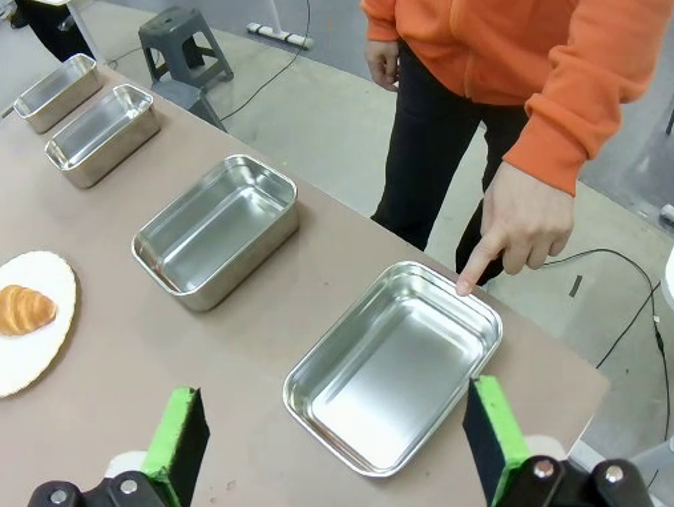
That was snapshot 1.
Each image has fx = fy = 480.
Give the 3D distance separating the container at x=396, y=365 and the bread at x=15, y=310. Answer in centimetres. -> Approximately 47.0 centimeters
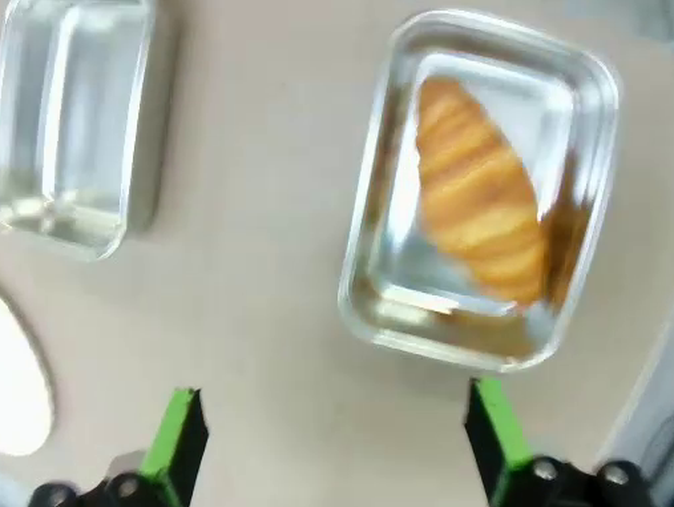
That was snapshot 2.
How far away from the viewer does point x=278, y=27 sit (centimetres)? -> Approximately 27.9 centimeters
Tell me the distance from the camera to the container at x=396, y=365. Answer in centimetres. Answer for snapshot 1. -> Approximately 45.2 centimeters
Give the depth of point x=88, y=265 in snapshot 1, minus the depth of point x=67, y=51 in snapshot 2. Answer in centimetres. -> 28.2 centimeters
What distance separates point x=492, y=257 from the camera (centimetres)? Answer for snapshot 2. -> Approximately 25.4 centimeters
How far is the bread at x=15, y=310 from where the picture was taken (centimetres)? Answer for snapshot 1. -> Approximately 51.0 centimeters
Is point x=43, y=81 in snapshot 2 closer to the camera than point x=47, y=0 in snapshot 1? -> Yes
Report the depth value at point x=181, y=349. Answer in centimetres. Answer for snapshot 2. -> Approximately 35.0 centimeters
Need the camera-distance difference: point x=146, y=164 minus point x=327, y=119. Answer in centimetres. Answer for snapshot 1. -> Approximately -135.1 centimeters
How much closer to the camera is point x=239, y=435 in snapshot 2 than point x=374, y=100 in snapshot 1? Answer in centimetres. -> 169.4 centimeters
